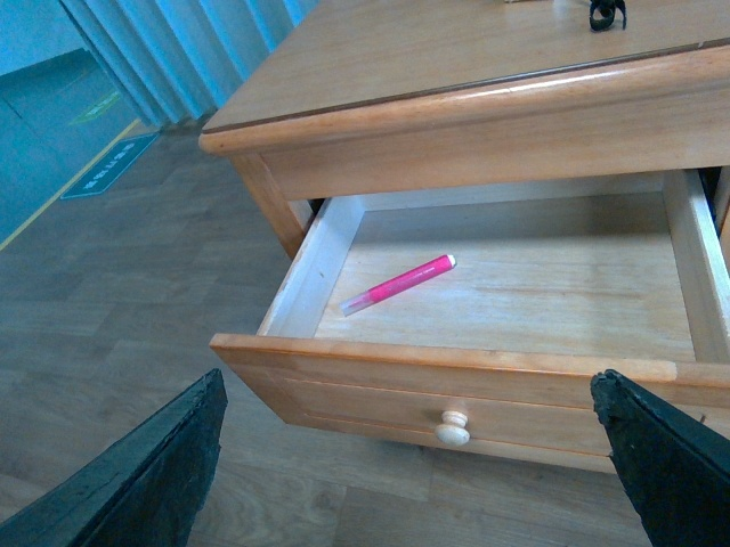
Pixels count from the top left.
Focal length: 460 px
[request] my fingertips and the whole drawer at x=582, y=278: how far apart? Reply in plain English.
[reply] Straight-line range from the fingertips to the whole drawer at x=582, y=278: 37.9 centimetres.
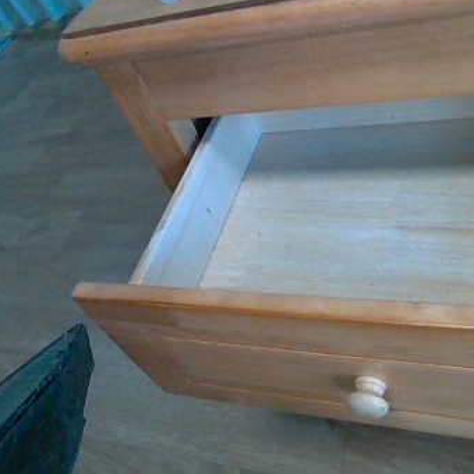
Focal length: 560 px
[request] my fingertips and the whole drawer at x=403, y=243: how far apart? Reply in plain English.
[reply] Straight-line range from the fingertips to the whole drawer at x=403, y=243: 36.3 centimetres.
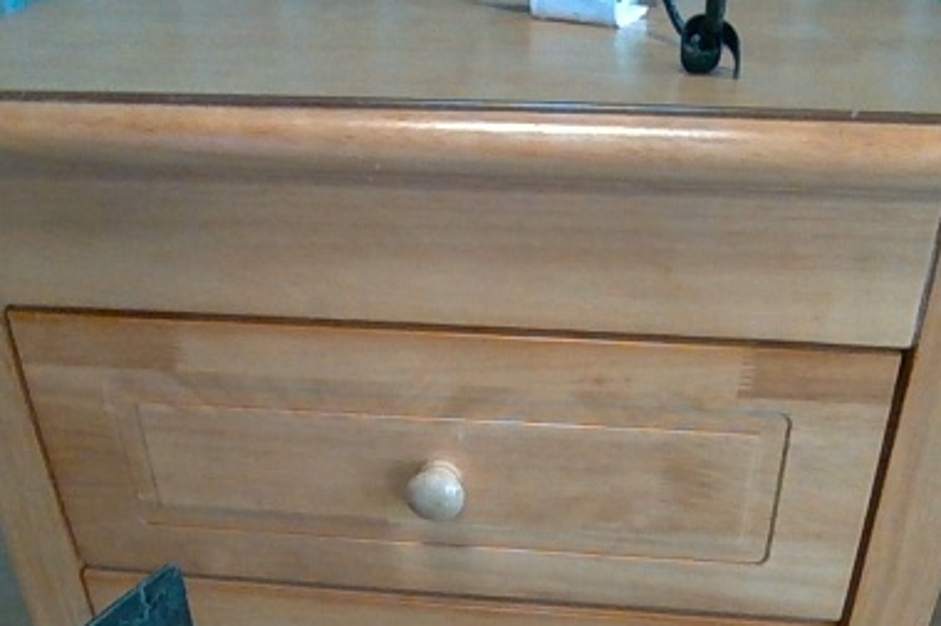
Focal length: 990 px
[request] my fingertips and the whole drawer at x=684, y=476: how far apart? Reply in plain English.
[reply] Straight-line range from the fingertips to the whole drawer at x=684, y=476: 34.6 centimetres.
